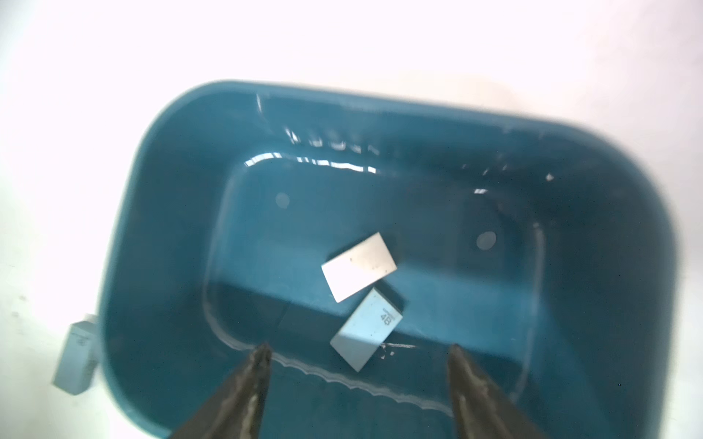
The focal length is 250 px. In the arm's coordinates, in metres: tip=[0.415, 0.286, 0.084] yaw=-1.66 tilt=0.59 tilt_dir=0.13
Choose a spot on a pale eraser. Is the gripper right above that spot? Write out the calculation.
Pale eraser: at (367, 328)
Going straight down, the gripper lands at: (368, 316)
Error right in the picture ≈ 0.000 m
Error up in the picture ≈ -0.007 m
Picture right, in the arm's axes = (cos(yaw), sin(yaw)) = (cos(-1.66), sin(-1.66)) = (-0.089, -0.996)
Picture up, in the arm's axes = (-sin(yaw), cos(yaw)) = (0.996, -0.089)
Move = error right × picture right + error up × picture up = 0.000 × (-0.089, -0.996) + (-0.007) × (0.996, -0.089) = (-0.007, 0.001) m
Target = tip + move = (0.415, 0.286) + (-0.007, 0.001) = (0.408, 0.287) m
Distance to move = √((-0.007)² + 0.001²) = 0.007 m
Lined up (within 0.02 m)? 0.007 < 0.02, so yes
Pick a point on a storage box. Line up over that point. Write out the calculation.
Storage box: at (160, 227)
Going straight down, the gripper lands at: (368, 316)
Error right in the picture ≈ -0.119 m
Error up in the picture ≈ 0.050 m
Picture right, in the arm's axes = (cos(yaw), sin(yaw)) = (cos(-1.66), sin(-1.66)) = (-0.089, -0.996)
Picture up, in the arm's axes = (-sin(yaw), cos(yaw)) = (0.996, -0.089)
Move = error right × picture right + error up × picture up = -0.119 × (-0.089, -0.996) + 0.050 × (0.996, -0.089) = (0.060, 0.114) m
Target = tip + move = (0.415, 0.286) + (0.060, 0.114) = (0.475, 0.400) m
Distance to move = √(0.060² + 0.114²) = 0.129 m
Lined up to begin with (within 0.02 m)? 0.129 ≥ 0.02, so no
